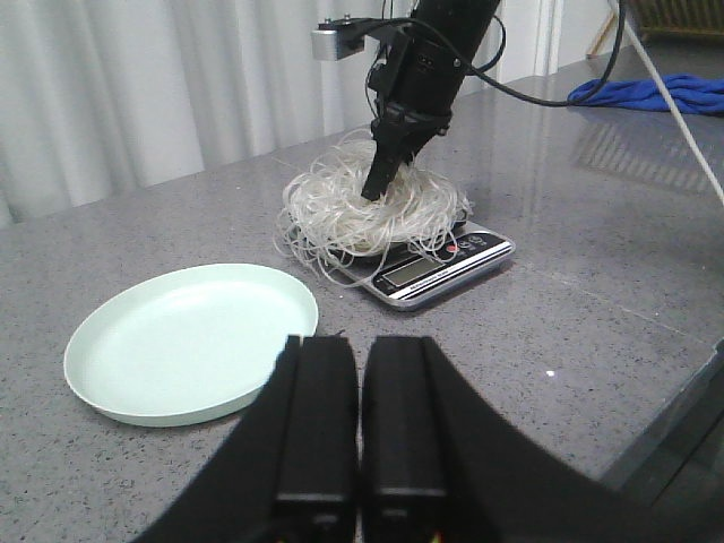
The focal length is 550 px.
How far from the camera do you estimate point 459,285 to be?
18.76 inches

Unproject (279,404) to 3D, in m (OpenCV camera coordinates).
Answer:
(-0.013, 0.025, 0.087)

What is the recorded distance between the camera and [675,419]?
1.198 ft

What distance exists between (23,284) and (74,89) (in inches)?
10.30

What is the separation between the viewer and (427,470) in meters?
0.079

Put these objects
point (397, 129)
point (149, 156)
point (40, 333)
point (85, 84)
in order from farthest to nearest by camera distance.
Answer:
point (149, 156), point (85, 84), point (40, 333), point (397, 129)

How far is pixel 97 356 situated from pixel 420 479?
40.5 cm

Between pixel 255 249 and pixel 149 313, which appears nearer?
pixel 149 313

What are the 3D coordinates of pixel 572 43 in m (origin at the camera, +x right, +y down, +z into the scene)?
(0.475, -0.459, 1.264)

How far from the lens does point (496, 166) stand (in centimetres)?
74.7

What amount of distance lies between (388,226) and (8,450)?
309mm

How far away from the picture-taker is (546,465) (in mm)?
71

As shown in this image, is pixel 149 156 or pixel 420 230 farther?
pixel 149 156

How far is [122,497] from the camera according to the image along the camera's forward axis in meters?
0.317

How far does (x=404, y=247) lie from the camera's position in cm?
49.8

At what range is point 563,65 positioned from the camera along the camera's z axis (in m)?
1.268

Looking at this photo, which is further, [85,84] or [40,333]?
[85,84]

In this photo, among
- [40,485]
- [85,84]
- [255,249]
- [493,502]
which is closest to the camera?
[493,502]

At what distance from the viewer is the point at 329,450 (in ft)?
0.261

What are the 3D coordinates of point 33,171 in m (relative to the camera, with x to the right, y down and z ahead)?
(-0.409, -0.093, 0.694)

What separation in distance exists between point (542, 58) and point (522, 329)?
93.4 centimetres

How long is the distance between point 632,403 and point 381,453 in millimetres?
330

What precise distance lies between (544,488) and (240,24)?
80.1 centimetres
